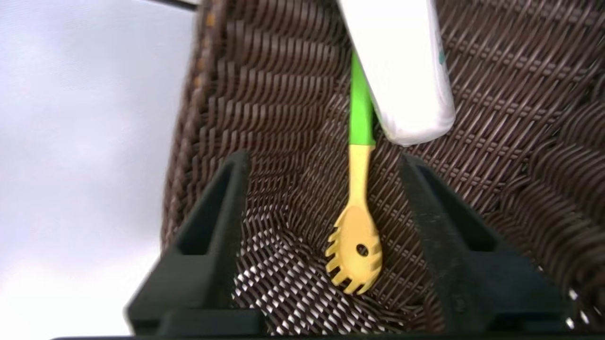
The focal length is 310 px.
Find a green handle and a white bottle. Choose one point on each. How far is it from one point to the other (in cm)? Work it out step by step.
Green handle: pixel (360, 124), depth ~ 20.2 cm
White bottle: pixel (391, 25), depth ~ 13.2 cm
Difference across the image ~ 3.2 cm
Depth difference = 20.2 - 13.2 = 7.0 cm
Straight-line distance = sqrt(difference across the image**2 + depth difference**2) = sqrt(3.2**2 + 7.0**2) = 7.7 cm
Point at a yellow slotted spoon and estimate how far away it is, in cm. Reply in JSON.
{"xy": [356, 249], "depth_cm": 22.1}
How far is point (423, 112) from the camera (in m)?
0.145
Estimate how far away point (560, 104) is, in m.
0.146
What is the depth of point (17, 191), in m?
0.146
